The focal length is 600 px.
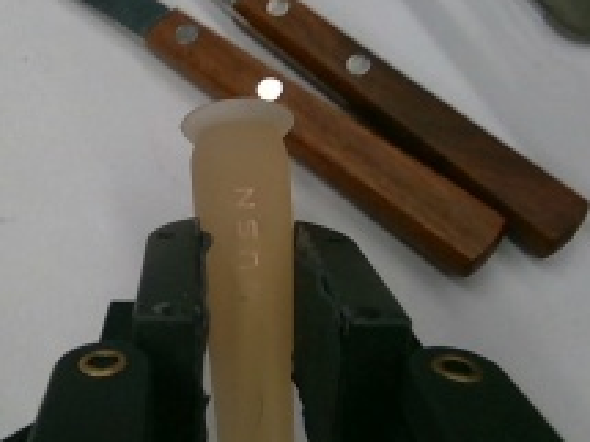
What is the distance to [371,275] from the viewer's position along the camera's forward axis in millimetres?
86

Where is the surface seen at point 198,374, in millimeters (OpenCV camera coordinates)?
(-12, 19, 73)

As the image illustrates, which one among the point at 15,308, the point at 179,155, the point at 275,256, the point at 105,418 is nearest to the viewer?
the point at 105,418

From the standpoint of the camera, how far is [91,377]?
0.212 feet

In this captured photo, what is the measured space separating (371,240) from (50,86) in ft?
0.299

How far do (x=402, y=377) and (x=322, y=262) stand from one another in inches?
0.85

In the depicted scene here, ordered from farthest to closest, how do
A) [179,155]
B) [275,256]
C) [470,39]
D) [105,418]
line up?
[470,39], [179,155], [275,256], [105,418]

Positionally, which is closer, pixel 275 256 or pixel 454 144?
pixel 275 256

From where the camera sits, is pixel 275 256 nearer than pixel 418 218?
Yes

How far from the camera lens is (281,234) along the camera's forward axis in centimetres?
9.5

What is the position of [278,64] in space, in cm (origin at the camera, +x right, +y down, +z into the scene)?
(-0.5, -4.1, 15.9)

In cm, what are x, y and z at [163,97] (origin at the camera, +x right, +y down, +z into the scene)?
(-3.4, -3.2, 15.2)

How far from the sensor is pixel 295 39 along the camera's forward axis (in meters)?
0.151

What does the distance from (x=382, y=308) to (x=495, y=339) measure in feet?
0.230

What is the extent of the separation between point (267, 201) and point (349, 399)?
0.110 ft

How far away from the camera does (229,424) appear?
0.282 feet

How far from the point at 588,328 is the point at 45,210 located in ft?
0.410

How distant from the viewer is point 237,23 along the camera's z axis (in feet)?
0.528

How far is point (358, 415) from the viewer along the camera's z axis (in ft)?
0.250

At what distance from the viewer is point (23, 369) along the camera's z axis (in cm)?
12.1

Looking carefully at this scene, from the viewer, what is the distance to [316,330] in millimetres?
83

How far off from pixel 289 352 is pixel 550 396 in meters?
0.070

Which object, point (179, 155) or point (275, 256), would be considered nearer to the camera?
point (275, 256)
